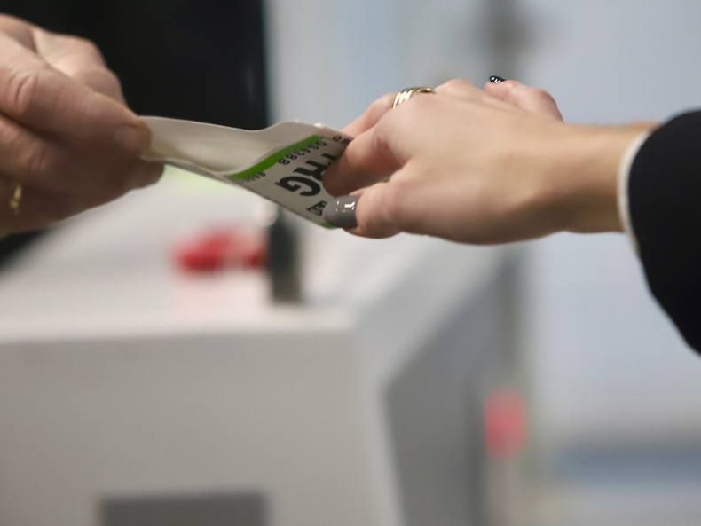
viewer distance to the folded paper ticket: 884mm.
